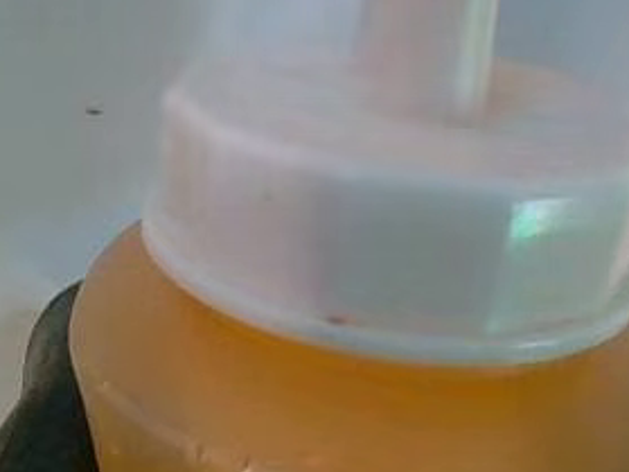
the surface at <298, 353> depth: 6cm
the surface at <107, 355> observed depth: 6cm
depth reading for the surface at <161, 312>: 6cm
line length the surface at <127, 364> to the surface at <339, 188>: 2cm
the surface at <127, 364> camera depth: 6cm
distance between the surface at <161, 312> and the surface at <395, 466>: 2cm
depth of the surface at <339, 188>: 5cm
